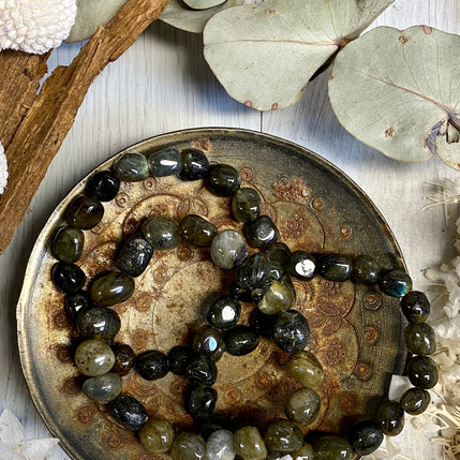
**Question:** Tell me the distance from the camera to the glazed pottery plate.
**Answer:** 299 mm

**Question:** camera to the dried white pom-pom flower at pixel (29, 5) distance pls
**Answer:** 269 mm

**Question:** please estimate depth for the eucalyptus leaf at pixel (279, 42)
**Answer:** 290 mm

